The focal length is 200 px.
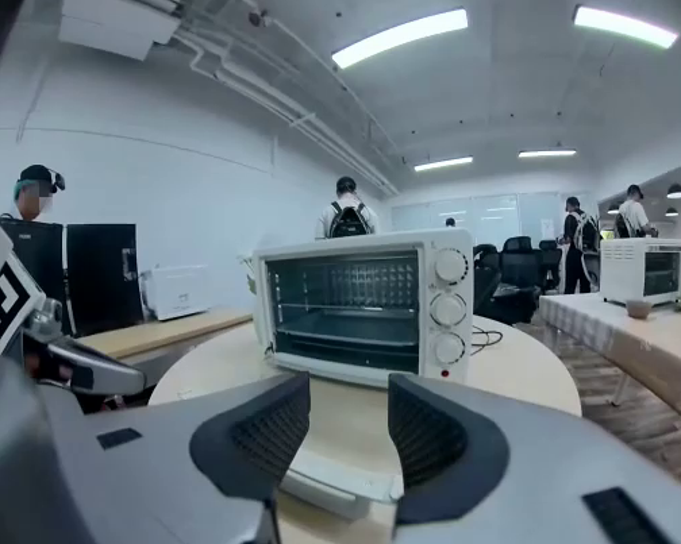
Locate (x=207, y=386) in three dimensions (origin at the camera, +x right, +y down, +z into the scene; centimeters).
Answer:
(-30.8, 26.3, 39.0)

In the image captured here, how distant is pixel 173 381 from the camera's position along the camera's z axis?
403 millimetres

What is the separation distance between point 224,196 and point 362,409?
262.5 cm

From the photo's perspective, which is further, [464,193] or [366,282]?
[464,193]

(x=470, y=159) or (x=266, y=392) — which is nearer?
(x=266, y=392)

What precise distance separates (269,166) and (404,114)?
133.37 inches

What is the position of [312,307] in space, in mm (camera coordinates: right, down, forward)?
(-80, 101, 584)

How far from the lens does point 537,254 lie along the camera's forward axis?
1.616 m

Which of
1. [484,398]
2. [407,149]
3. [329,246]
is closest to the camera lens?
[484,398]

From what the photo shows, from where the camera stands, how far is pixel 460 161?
4.331 meters

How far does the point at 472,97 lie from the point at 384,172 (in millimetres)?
3064

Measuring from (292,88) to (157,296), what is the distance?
3.589 metres

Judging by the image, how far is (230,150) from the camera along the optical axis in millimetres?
2211

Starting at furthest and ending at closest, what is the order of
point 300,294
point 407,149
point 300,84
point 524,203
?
1. point 407,149
2. point 524,203
3. point 300,84
4. point 300,294

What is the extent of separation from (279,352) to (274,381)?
1.334 ft

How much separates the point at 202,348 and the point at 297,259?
0.504 m

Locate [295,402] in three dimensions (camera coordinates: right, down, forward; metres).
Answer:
(-0.021, 0.060, 0.084)

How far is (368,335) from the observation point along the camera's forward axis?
15.65 inches

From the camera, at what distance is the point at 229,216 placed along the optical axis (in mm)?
2265

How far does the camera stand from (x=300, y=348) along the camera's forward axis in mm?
454

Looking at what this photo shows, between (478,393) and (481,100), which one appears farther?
(481,100)

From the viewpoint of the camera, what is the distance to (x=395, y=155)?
5.482 metres

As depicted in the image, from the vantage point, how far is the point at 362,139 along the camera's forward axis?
454.1 cm
